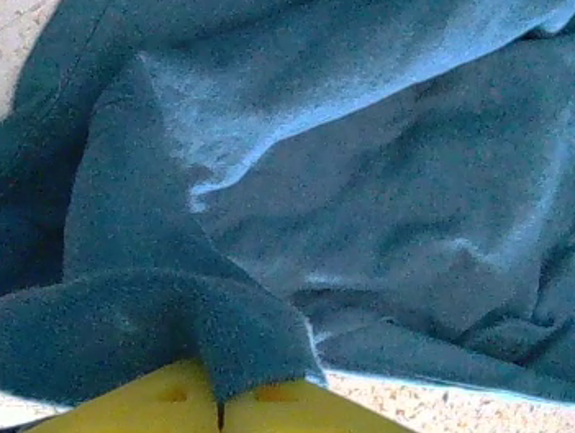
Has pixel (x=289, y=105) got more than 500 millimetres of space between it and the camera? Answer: no
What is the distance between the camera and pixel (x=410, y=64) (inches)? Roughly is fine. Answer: 10 inches
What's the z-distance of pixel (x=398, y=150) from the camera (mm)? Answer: 277 millimetres
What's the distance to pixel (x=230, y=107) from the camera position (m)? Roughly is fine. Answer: 0.22 metres
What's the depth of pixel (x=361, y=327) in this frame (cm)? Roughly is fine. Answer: 27 centimetres
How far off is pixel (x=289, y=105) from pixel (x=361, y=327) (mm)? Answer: 100 millimetres
